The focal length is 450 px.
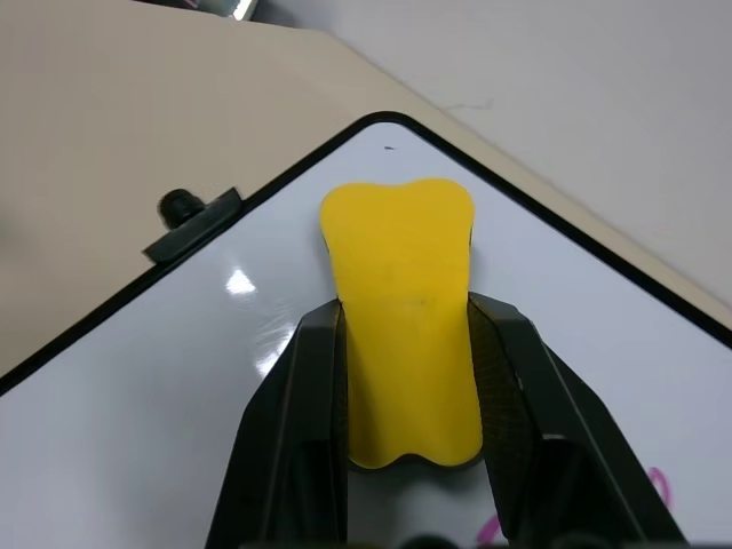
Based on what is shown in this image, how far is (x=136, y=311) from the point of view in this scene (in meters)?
0.111

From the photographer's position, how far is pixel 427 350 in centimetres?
9.6

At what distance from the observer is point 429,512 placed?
0.324 feet

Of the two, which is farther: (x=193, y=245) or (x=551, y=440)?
(x=193, y=245)

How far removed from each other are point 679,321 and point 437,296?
0.202 feet

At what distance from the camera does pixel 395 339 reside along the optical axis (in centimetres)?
9.7

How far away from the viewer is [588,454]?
6.1 cm

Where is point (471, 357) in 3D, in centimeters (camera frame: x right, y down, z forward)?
(2.4, 1.8, 9.5)

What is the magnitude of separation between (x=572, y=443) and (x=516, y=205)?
80 mm

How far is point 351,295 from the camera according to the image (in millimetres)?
101

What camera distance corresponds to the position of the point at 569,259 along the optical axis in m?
0.118

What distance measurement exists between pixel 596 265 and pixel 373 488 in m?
0.079

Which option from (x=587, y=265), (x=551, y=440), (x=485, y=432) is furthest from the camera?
(x=587, y=265)

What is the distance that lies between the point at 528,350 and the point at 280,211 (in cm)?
7.8

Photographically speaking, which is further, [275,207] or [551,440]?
[275,207]

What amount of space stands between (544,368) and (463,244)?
4.1 cm

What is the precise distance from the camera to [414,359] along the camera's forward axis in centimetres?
9.5

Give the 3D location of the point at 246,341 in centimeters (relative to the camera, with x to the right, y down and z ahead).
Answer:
(-2.8, 1.6, 11.0)

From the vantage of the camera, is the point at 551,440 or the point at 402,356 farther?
the point at 402,356

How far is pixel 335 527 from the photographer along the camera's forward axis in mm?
68

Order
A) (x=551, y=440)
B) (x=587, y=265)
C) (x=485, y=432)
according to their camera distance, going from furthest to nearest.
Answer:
(x=587, y=265) → (x=485, y=432) → (x=551, y=440)

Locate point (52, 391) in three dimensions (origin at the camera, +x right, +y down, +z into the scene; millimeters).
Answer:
(-69, 26, 100)

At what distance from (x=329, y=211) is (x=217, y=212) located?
0.115ft
